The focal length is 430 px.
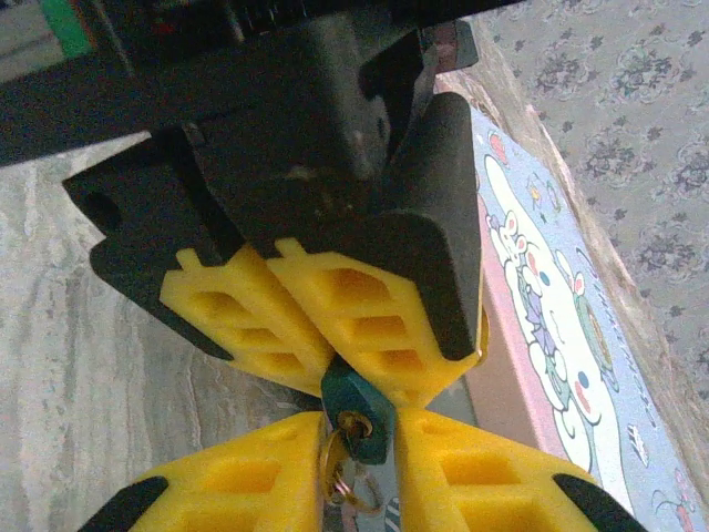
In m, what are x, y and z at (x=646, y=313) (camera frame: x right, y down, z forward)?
(0.297, 0.048, 0.438)

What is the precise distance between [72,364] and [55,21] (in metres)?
0.118

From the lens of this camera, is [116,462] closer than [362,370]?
No

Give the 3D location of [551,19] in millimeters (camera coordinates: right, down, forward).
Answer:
(221, -280, 484)

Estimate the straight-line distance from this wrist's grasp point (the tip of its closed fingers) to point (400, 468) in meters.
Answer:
0.014

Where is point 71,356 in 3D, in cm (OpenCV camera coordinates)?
(-8.8, 2.8, 13.3)

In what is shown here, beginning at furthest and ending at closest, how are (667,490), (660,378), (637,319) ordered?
(637,319) > (660,378) > (667,490)

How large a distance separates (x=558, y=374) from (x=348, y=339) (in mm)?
84

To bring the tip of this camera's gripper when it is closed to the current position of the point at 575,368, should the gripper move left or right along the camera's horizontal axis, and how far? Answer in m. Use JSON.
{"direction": "right", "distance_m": 0.071}

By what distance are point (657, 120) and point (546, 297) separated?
0.402 meters

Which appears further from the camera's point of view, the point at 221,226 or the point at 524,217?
the point at 524,217

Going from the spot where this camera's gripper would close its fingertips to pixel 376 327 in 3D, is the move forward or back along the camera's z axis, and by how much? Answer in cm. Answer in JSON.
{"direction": "back", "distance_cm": 1.8}

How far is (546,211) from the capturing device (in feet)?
0.653

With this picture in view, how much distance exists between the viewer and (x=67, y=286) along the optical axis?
0.140 m

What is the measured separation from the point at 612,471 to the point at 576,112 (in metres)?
0.456

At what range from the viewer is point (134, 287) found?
0.071 metres

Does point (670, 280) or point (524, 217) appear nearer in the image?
point (524, 217)

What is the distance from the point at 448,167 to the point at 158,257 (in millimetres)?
44

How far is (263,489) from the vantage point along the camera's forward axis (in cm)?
7.4

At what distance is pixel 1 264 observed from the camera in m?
0.131

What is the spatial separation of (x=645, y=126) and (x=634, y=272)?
15.3 centimetres

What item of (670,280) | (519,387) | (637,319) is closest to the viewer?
(519,387)

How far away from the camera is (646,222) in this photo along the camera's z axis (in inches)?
17.87

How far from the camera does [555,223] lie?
0.656 ft

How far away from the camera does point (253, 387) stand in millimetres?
163

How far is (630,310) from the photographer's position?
41.6 cm

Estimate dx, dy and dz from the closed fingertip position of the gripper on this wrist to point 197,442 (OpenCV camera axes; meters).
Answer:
(-0.054, 0.023, 0.050)
